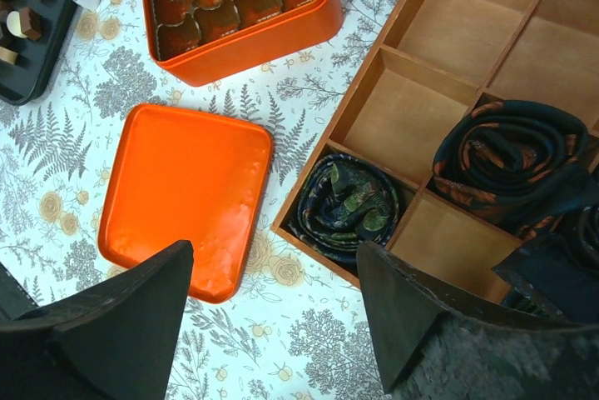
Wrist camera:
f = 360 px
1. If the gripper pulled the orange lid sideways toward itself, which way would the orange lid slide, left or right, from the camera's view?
right
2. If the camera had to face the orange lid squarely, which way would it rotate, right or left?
left
